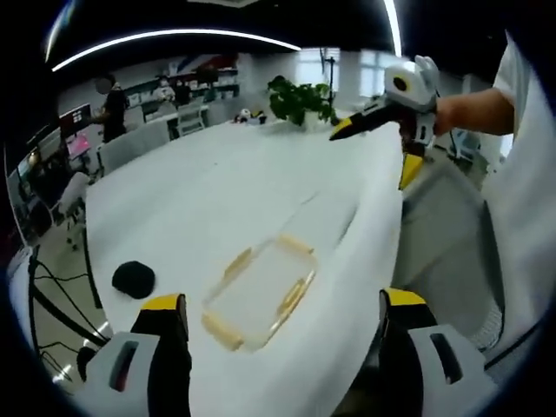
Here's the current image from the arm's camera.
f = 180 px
the depth at the surface at (393, 207), in inches? No need to be exact. Digits only.
=> 16
What is the distance between the surface at (416, 132) and the surface at (312, 347), measured point to point, in inches? No need to be exact. Digits only.
=> 13
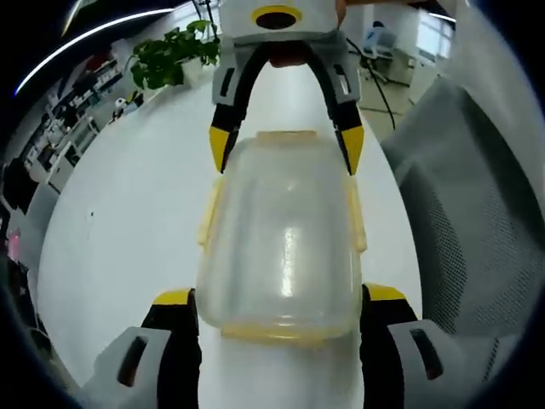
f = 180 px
the depth at the surface at (391, 101), in inches? No need to be exact. Digits only.
=> 73
What is the distance between the surface at (340, 56) and the surface at (377, 253), measured point to point, in inches? No need to be exact. Digits only.
=> 8
